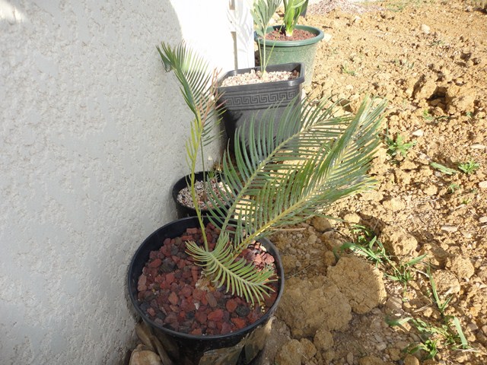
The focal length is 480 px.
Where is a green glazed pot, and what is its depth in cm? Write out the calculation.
Position in the image: (294, 49)
Endpoints: (256, 41), (315, 54)
Apparent size = √((315 − 256)² + (54 − 41)²) = 60 px
True size ≈ 25.5 cm
Depth = focal length × true size ÷ apparent size = 480 × 25.5 ÷ 60 = 204.0 cm
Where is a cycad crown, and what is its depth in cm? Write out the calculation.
Position in the image: (276, 173)
Endpoints: (198, 260), (367, 98)
Apparent size = √((367 − 198)² + (260 − 98)²) = 234 px
True size ≈ 49.2 cm
Depth = focal length × true size ÷ apparent size = 480 × 49.2 ÷ 234 = 100.9 cm
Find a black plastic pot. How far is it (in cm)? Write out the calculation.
Position in the image: (258, 100)
Endpoints: (223, 120), (303, 74)
Apparent size = √((303 − 223)² + (120 − 74)²) = 92 px
True size ≈ 30.1 cm
Depth = focal length × true size ÷ apparent size = 480 × 30.1 ÷ 92 = 157.0 cm
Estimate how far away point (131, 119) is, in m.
1.077
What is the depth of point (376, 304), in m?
1.205
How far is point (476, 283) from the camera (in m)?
1.217
